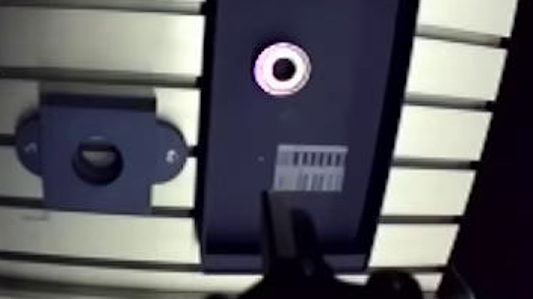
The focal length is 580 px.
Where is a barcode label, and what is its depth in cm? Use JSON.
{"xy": [310, 165], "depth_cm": 40.5}
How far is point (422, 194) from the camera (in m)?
0.430
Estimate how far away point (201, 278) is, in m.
0.448
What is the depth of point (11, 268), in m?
0.435
